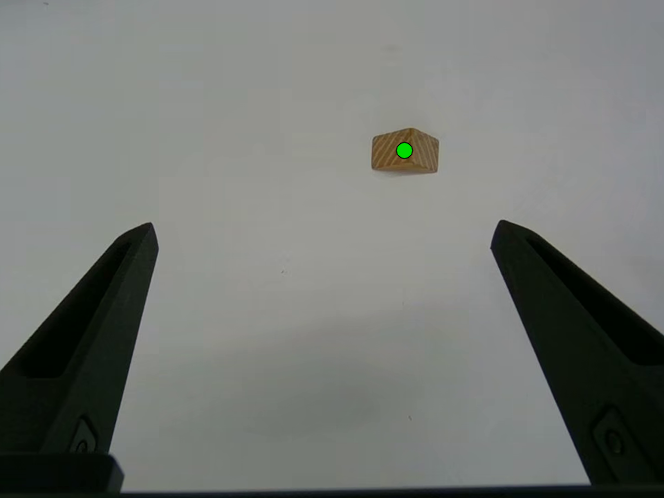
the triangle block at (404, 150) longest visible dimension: 0.05 metres.
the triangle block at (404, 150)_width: 0.03 metres.
